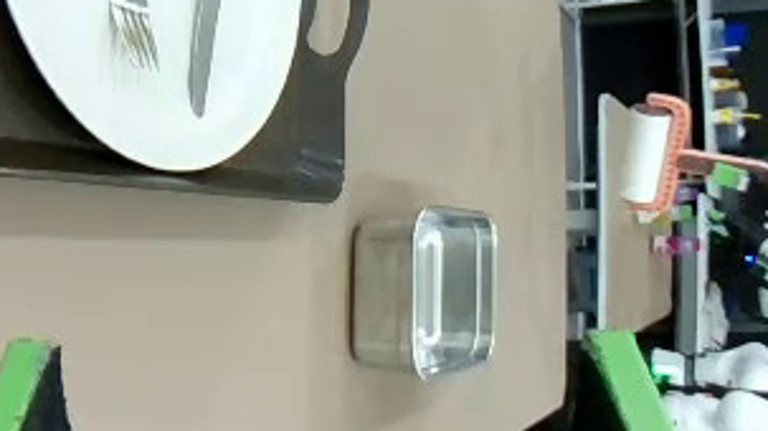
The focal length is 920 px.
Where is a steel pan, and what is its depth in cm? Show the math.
Pixel: (422, 295)
Edge pixels: (424, 209), (424, 379)
Size in pixels = 379 - 209 = 170 px
Actual size ≈ 12.1 cm
Depth = focal length × actual size / size in pixels = 920 × 12.1 / 170 = 65.5 cm
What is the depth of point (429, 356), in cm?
70.2
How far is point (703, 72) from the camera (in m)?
4.46
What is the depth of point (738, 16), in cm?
457.7
